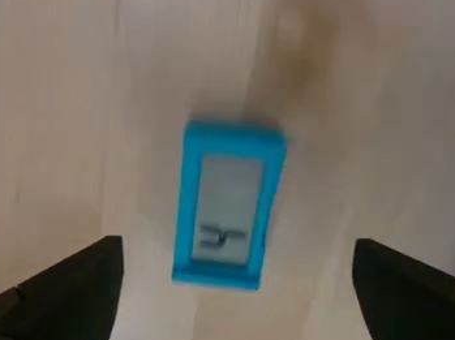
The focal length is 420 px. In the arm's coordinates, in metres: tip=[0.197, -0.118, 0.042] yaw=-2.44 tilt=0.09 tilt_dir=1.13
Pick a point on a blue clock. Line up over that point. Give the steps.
Blue clock: pixel (235, 151)
Going straight down, the gripper lands at: (236, 179)
Offset right in the image ≈ 0.000 m
Offset up in the image ≈ 0.012 m
Image right, in the arm's axes = (cos(yaw), sin(yaw)) = (cos(-2.44), sin(-2.44)) = (-0.764, -0.645)
Image up, in the arm's axes = (-sin(yaw), cos(yaw)) = (0.645, -0.764)
Move = offset right × image right + offset up × image up = 0.000 × (-0.764, -0.645) + 0.012 × (0.645, -0.764) = (0.008, -0.009) m
Target = tip + move = (0.197, -0.118) + (0.008, -0.009) = (0.205, -0.127) m
Length of the move = √(0.008² + (-0.009)²) = 0.012 m
Lined up to begin with (within 0.02 m)? 0.012 < 0.02, so yes
